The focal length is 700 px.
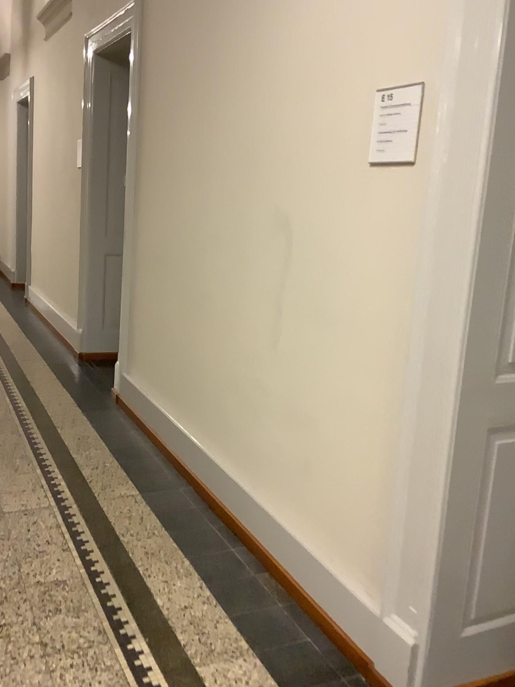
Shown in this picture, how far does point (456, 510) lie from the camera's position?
1.91m

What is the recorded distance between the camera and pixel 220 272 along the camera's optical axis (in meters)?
3.17

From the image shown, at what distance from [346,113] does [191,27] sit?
1596 millimetres

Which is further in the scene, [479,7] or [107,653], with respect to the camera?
[107,653]

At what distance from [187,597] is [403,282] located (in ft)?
4.39

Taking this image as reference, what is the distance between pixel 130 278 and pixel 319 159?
7.16 feet

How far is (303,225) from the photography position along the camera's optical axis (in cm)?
250

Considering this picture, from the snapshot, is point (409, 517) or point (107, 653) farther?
point (107, 653)

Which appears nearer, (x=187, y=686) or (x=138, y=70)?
(x=187, y=686)

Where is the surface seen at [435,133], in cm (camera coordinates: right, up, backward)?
(46, 55, -182)

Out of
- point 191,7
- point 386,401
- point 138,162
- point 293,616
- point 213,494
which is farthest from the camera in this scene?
point 138,162

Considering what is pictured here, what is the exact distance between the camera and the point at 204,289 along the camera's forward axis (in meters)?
3.34

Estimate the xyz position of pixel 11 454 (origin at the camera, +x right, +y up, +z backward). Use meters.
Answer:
(-1.28, -0.58, -3.64)

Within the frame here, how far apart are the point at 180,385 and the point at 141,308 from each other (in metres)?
0.78

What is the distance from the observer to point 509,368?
1880mm

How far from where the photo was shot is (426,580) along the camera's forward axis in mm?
1935

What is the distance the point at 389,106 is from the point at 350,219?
0.37 meters

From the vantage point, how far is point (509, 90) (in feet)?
5.54

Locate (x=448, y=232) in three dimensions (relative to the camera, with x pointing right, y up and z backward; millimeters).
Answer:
(490, 284, -1801)

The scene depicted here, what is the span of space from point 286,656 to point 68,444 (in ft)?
6.56

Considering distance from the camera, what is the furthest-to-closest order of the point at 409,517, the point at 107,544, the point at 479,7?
the point at 107,544 → the point at 409,517 → the point at 479,7

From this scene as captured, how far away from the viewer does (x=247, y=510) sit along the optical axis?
2.88m

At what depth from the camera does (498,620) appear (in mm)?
2097
